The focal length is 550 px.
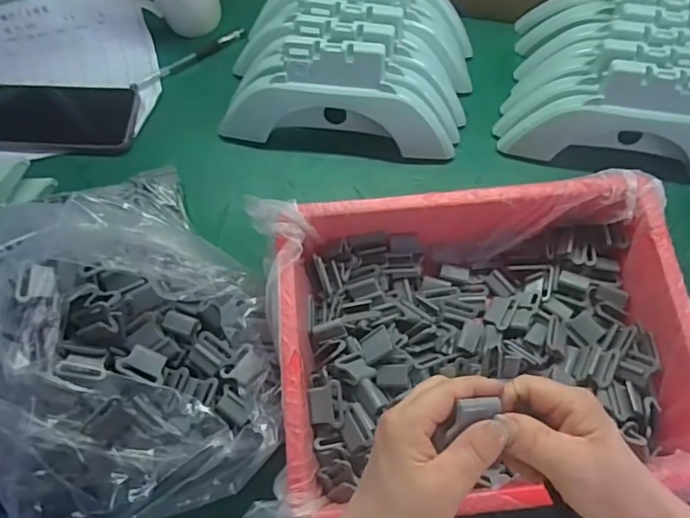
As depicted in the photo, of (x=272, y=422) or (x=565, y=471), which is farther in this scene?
(x=272, y=422)

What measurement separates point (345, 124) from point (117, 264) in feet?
0.88

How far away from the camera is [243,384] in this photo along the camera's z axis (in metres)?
0.47

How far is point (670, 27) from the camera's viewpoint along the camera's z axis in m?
0.52

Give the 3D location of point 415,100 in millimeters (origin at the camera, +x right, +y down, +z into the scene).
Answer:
(72, -162, 560)

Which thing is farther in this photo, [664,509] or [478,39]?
[478,39]

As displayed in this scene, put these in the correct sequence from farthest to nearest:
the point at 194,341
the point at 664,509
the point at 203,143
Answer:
the point at 203,143, the point at 194,341, the point at 664,509

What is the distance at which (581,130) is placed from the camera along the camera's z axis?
1.842 ft

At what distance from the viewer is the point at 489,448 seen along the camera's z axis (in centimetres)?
29.9

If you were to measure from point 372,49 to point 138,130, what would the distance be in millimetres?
274

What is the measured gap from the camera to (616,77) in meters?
0.51

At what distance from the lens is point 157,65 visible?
65.0 centimetres

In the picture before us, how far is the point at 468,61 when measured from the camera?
2.071 ft

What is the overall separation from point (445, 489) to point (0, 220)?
42.3 centimetres

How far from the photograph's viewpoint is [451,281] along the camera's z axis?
53.2cm

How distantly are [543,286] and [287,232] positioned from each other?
0.25 metres

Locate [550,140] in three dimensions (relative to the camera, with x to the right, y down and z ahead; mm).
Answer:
(216, -125, 568)

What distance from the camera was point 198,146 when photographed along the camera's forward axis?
61.6cm

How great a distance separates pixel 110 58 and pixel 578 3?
1.728 ft

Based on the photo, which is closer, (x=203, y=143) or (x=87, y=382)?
(x=87, y=382)

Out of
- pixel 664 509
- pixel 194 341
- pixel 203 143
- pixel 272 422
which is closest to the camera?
pixel 664 509

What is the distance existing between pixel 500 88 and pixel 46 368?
0.53 meters

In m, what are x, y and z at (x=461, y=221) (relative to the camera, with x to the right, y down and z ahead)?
(0.108, -0.035, 0.504)
